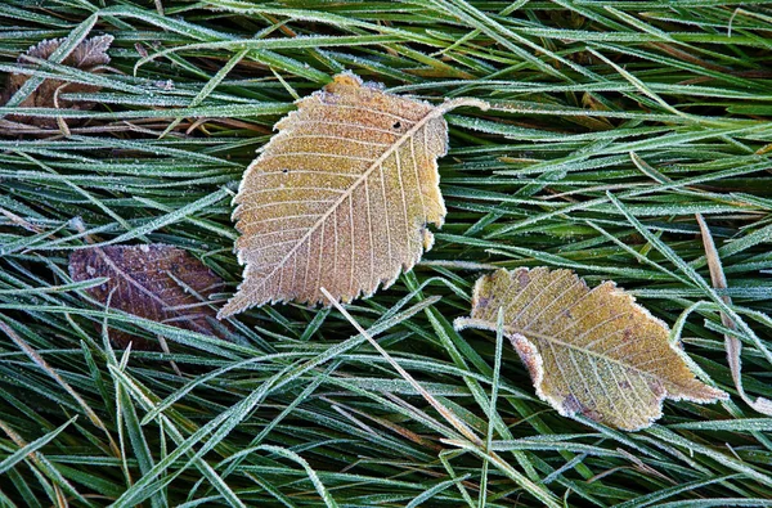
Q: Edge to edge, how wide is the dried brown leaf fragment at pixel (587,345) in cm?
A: about 3.7 centimetres
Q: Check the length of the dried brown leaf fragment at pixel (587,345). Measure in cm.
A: about 7.4 centimetres
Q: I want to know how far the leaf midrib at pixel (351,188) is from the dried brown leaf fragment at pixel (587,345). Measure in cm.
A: about 7.8 centimetres
